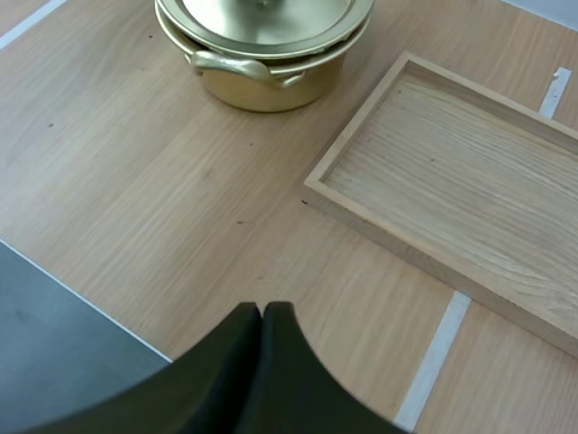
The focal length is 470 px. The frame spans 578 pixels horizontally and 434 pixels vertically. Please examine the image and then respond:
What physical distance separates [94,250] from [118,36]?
212 mm

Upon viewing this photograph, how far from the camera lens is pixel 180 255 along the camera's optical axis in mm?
329

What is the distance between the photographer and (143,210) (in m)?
0.345

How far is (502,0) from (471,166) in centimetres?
22.1

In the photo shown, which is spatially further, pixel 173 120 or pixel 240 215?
pixel 173 120

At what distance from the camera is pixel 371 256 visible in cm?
32.7

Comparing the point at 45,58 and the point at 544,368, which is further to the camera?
the point at 45,58

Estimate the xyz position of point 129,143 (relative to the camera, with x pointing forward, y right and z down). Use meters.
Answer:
(0.372, -0.126, -0.058)

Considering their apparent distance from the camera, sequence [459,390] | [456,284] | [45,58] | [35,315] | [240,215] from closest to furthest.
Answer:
1. [459,390]
2. [456,284]
3. [240,215]
4. [45,58]
5. [35,315]

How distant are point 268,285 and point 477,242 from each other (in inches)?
5.87

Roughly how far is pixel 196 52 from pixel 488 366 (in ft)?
0.895

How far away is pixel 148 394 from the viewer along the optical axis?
0.071m

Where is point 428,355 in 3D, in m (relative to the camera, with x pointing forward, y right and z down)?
(0.296, 0.089, 0.088)

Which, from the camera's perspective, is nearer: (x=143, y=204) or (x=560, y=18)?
(x=143, y=204)

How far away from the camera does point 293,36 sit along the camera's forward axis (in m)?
0.325

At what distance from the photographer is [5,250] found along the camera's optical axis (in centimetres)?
35.0

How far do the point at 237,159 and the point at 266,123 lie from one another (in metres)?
0.041

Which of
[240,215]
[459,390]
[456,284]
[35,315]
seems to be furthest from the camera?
[35,315]

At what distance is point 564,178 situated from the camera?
0.344m

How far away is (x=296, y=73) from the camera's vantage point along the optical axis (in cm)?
32.2

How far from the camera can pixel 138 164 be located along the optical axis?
0.363m

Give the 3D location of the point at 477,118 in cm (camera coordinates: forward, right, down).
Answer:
(37.0, 15.5, -8.1)

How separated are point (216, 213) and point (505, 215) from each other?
0.690 feet
